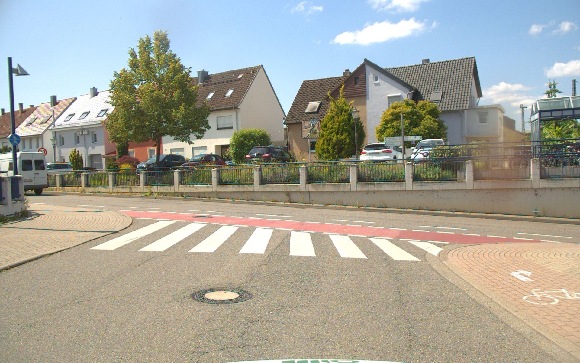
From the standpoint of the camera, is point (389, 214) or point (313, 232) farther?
point (389, 214)

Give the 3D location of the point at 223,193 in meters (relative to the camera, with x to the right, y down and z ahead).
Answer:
(-3.74, 0.74, 25.78)

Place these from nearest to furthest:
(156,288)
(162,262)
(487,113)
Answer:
1. (156,288)
2. (162,262)
3. (487,113)

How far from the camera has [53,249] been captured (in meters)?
9.49

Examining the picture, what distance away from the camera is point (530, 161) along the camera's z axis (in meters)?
20.3

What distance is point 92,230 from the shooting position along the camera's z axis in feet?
40.9

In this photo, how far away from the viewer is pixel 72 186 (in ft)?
104

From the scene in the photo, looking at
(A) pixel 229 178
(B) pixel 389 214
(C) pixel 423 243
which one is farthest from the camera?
(A) pixel 229 178

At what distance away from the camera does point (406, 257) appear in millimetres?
9288

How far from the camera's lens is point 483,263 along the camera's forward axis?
28.4ft

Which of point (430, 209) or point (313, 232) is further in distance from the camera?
point (430, 209)

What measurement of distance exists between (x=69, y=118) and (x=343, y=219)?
6372cm

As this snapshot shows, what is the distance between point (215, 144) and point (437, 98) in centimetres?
2415

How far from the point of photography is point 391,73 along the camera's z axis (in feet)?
139

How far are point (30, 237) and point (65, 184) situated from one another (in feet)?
75.6

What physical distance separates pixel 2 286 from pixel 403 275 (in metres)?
5.78

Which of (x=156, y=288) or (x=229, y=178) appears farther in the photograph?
(x=229, y=178)

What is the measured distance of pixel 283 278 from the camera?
7149 millimetres

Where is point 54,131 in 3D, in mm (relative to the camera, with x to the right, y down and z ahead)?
(-34172, -6373, 69264)

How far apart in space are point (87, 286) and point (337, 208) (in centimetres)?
1680

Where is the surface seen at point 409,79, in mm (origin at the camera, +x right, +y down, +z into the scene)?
(10492, -8614, 44608)

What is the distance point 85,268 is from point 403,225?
1074 cm

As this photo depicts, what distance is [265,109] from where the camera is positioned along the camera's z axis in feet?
183
